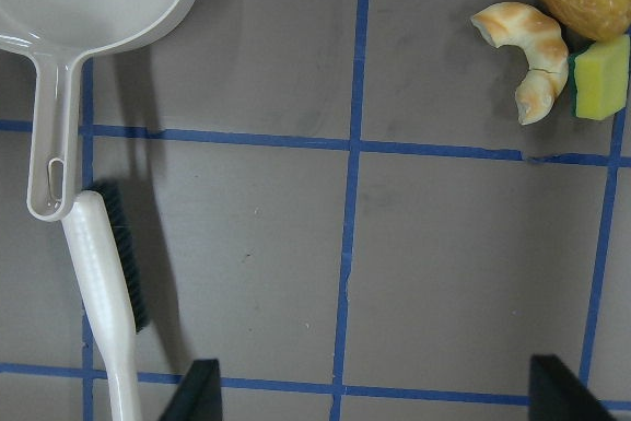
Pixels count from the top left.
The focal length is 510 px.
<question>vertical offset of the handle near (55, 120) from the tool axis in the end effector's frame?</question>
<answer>8.5 cm up</answer>
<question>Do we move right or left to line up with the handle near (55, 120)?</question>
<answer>left</answer>
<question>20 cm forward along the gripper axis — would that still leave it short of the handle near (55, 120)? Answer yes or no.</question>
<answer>yes</answer>
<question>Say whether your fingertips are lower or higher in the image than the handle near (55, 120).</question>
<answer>lower</answer>
